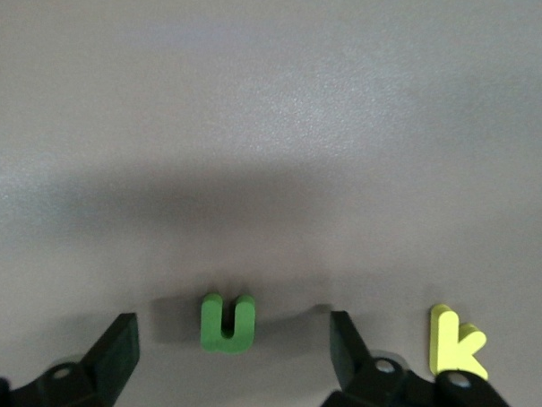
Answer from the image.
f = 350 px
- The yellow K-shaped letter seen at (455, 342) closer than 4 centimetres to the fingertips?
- No.
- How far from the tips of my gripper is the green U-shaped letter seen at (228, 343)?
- Something like 0.016 metres.
